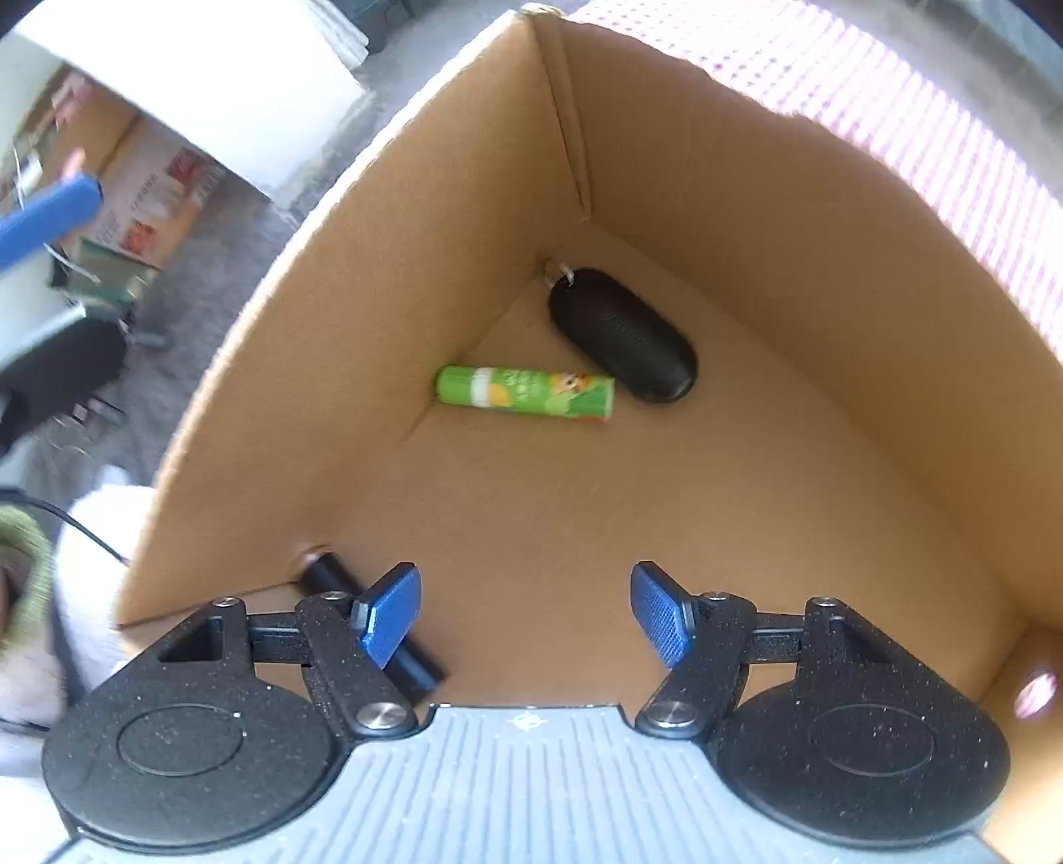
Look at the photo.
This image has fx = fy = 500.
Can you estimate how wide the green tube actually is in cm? 1.6
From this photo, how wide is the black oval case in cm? 3.0
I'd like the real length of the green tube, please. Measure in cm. 6.6
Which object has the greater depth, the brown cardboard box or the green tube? green tube
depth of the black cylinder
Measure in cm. 18.3
